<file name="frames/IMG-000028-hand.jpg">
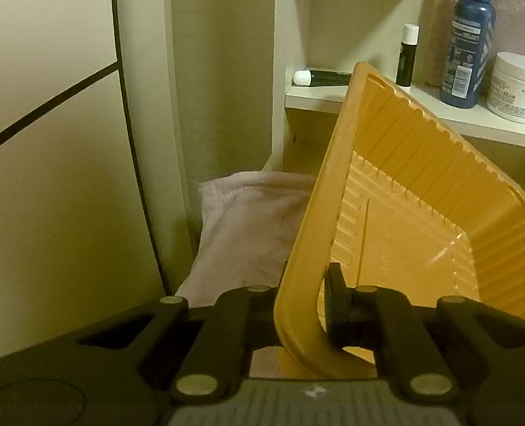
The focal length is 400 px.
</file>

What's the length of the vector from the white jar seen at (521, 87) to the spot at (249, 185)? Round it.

around 0.28 meters

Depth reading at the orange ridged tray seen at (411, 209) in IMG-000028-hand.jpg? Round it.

around 0.31 meters

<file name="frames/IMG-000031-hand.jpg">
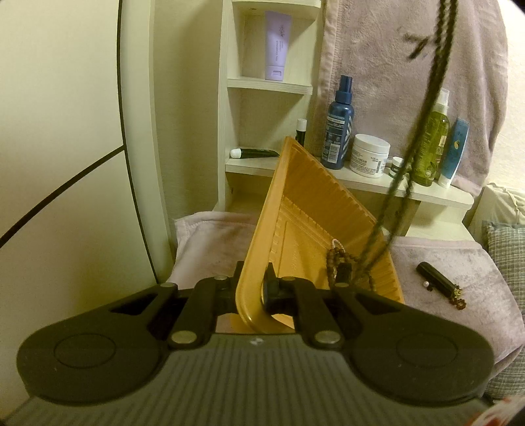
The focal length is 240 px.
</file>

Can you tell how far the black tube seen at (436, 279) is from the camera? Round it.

around 0.29 meters

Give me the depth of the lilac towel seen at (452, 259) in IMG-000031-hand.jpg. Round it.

around 0.34 meters

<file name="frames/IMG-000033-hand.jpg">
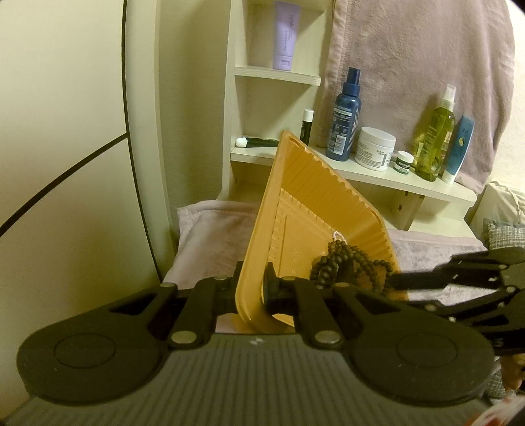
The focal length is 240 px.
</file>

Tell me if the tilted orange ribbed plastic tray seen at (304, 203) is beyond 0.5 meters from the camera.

nope

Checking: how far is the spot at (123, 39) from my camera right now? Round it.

around 0.30 meters

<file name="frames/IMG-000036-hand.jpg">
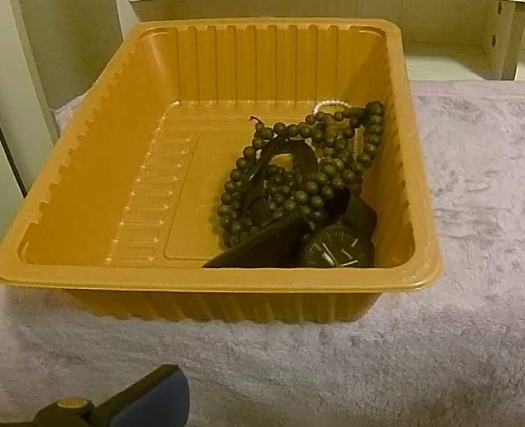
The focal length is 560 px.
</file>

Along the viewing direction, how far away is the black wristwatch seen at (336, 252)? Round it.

around 0.28 meters

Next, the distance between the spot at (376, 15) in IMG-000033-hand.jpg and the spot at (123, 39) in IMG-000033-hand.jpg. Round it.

around 0.42 meters

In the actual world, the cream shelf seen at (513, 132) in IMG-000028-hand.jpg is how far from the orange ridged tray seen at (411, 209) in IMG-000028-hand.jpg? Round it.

around 0.13 meters

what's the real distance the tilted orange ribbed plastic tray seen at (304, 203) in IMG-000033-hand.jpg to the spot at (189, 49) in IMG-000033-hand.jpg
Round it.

around 0.34 meters

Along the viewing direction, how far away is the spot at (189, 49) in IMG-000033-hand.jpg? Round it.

around 0.36 meters

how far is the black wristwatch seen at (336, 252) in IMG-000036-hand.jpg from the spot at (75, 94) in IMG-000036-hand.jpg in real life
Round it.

around 0.47 meters

